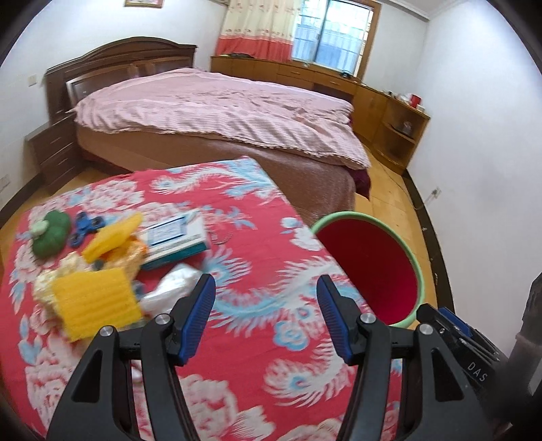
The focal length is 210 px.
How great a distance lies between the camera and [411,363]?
5.4cm

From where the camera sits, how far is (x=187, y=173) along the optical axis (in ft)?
1.197

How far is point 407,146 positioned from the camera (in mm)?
1904

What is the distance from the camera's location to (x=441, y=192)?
1.177m

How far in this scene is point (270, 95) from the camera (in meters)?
1.277

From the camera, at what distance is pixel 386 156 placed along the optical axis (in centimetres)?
208.0

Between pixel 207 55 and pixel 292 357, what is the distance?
362.8 centimetres

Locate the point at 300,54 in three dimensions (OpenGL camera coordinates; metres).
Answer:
(0.520, 2.730, -2.492)

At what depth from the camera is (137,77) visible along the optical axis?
4.609 feet

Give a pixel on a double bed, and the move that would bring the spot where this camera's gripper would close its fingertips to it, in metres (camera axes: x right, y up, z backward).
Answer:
[217,112], offset (-0.226, 0.528, -0.674)

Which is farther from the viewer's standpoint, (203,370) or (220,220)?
(220,220)

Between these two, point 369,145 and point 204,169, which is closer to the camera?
point 204,169

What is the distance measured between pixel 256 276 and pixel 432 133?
87.90 inches

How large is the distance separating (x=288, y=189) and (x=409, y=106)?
2.104m

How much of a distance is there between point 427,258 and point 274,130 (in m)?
1.291

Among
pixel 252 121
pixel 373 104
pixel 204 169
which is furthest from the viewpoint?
pixel 373 104

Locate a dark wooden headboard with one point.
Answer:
[119, 64]

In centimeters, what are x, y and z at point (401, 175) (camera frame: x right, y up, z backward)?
(154.1, 57.3, -201.3)

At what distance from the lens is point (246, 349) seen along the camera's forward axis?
17.6cm
